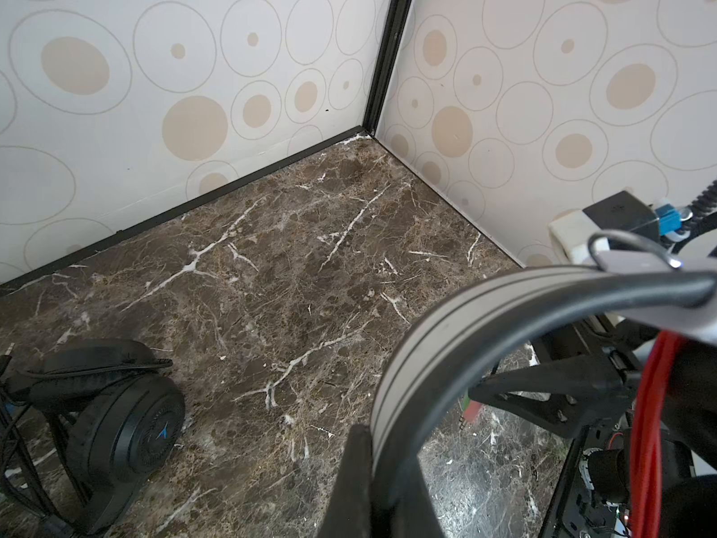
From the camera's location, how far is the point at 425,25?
0.60 m

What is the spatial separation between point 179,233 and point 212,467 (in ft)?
1.09

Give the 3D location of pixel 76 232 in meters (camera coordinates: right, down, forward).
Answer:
(-0.414, -0.051, 0.472)

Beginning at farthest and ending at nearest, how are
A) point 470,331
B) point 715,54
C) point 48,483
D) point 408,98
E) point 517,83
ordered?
point 408,98 → point 517,83 → point 715,54 → point 48,483 → point 470,331

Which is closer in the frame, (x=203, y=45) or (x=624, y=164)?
(x=203, y=45)

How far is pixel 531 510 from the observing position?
406mm

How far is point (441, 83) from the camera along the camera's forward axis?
2.072 feet

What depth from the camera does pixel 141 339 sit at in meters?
0.42

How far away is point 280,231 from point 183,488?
362 mm

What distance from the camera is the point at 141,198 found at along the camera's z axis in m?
0.51

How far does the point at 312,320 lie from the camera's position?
48.3 centimetres

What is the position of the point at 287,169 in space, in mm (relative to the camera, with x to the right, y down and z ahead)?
(-146, -193, 634)

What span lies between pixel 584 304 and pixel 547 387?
0.520 feet

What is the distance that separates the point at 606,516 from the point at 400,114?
0.80 meters

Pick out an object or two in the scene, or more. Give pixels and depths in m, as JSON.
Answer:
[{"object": "black headphones", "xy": [124, 419], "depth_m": 0.294}]

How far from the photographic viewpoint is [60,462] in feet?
1.14

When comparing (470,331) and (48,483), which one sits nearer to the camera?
(470,331)

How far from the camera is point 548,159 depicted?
55.7 cm
